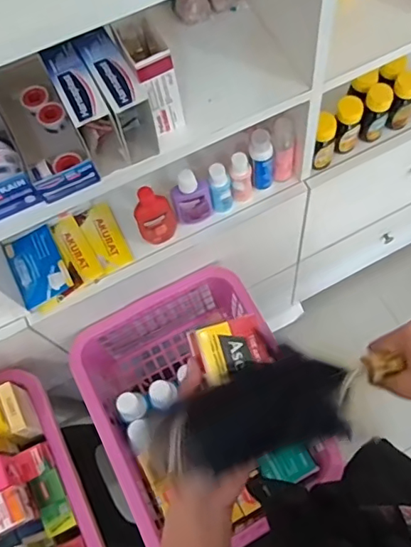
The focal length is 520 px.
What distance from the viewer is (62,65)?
0.575m

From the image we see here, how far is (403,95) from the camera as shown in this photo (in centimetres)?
78.8

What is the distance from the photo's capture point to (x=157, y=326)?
0.996 m

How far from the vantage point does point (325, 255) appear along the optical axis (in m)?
1.306

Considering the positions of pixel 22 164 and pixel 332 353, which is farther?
pixel 332 353

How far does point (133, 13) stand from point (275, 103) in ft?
0.645

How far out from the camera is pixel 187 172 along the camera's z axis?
0.729 meters

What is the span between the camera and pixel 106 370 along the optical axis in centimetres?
98.2

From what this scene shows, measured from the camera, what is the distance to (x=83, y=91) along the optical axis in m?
0.560

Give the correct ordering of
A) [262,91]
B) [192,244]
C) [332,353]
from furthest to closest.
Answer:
[332,353]
[192,244]
[262,91]

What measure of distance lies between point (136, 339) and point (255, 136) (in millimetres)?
456

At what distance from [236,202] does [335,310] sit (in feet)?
2.339

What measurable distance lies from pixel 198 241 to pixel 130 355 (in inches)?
10.68

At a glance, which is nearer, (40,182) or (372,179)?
(40,182)

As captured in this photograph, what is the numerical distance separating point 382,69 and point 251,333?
589 mm

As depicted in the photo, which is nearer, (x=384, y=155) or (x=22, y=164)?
(x=22, y=164)

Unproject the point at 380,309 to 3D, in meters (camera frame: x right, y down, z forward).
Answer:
(0.496, 0.102, 1.416)

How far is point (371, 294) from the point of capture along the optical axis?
1404 mm

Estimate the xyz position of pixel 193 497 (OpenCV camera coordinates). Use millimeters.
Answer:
(-9, 172, 398)

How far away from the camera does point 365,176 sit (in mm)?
946

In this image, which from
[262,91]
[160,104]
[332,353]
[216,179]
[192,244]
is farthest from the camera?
[332,353]

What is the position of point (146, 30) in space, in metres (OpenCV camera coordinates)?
(-0.064, -0.271, 0.586)

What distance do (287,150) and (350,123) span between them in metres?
0.109
